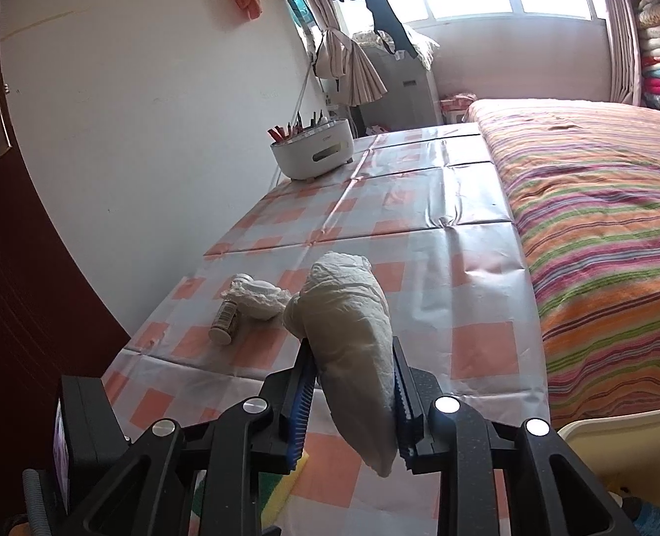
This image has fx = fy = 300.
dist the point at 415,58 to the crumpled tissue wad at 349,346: 83 in.
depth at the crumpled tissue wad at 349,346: 4 in.
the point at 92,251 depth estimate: 21 in.
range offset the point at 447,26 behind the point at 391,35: 13 in.
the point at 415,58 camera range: 62 in.
